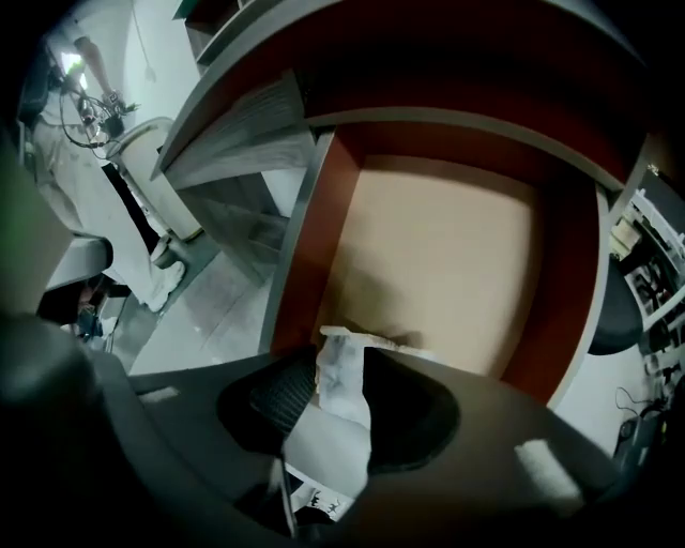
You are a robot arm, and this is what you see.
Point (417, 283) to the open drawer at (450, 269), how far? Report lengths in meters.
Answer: 0.026
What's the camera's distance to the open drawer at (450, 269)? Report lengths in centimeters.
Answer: 10.6
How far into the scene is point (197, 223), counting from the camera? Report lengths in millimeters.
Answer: 806
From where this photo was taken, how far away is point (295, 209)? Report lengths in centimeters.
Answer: 9.9
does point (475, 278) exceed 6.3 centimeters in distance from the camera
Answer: Yes.
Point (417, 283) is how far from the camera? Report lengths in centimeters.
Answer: 11.4
